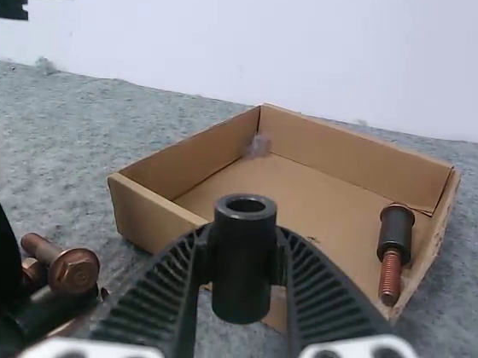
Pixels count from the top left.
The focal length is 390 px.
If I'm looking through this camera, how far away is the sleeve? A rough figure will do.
0.11 metres
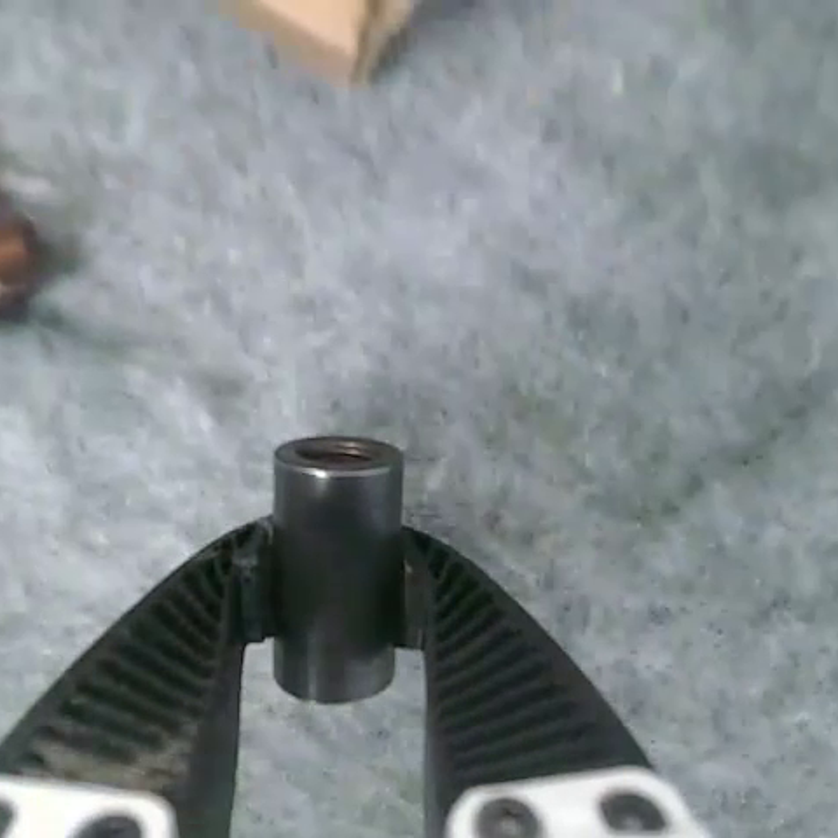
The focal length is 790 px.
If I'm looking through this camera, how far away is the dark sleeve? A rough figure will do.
0.11 metres
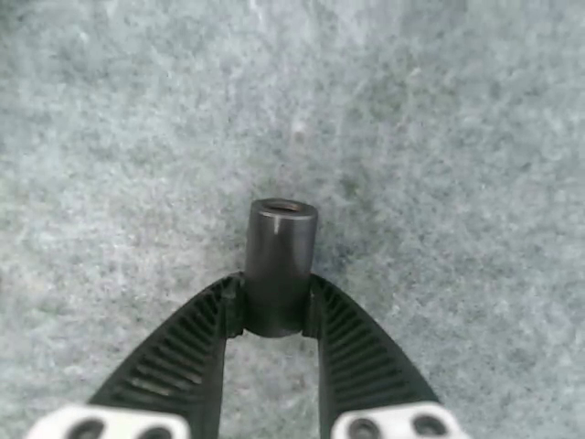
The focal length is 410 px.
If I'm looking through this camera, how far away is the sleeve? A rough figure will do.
0.11 metres
